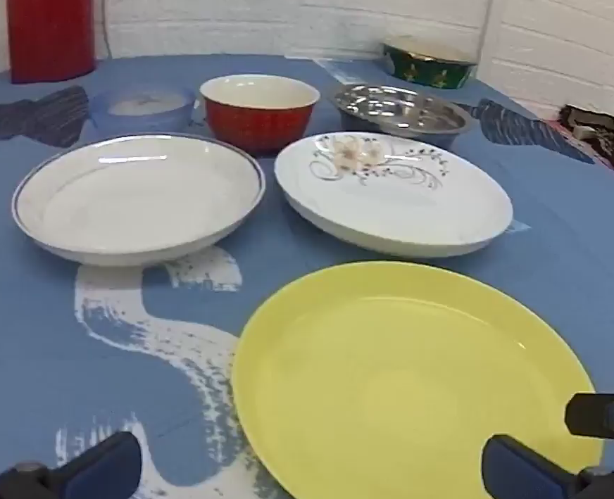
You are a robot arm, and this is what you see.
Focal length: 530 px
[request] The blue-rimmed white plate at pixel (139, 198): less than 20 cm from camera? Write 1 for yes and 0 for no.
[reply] 0
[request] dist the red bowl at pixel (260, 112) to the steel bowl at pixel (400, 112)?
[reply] 18.1 cm.
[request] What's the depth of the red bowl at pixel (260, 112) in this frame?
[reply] 42.8 cm.
